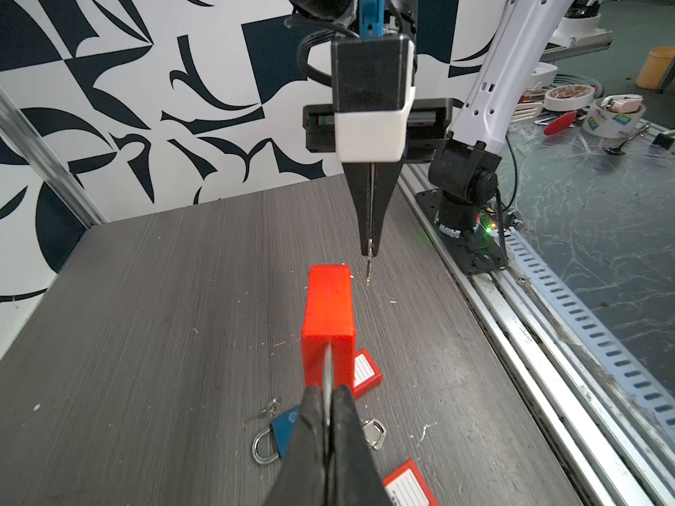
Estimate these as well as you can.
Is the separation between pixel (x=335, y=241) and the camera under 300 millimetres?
no
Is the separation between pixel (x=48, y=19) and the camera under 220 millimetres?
no
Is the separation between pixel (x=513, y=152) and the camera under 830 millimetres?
yes
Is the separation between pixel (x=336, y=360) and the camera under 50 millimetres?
no
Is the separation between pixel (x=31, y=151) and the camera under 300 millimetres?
no
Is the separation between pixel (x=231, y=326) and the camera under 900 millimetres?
yes
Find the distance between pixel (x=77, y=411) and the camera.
360 millimetres
